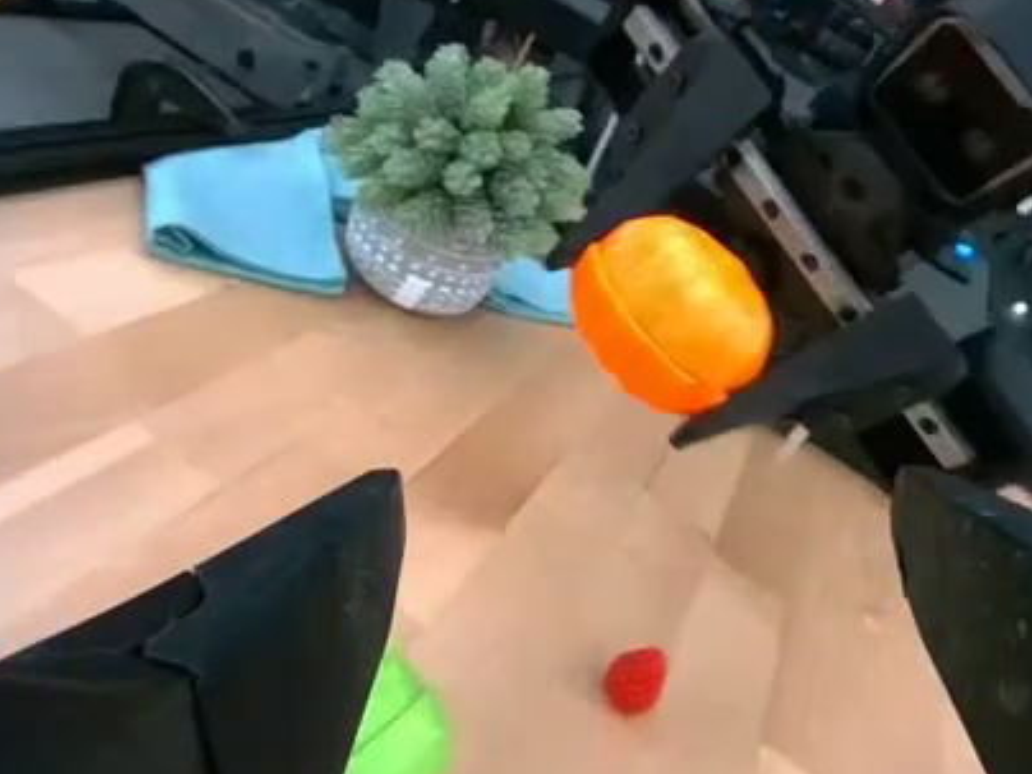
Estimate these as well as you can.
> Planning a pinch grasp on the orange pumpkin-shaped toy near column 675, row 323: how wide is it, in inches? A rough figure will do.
approx. 2 in
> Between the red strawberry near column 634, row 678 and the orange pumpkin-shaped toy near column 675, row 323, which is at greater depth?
the red strawberry
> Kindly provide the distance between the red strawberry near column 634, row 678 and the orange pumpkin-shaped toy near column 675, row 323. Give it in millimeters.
approx. 174 mm
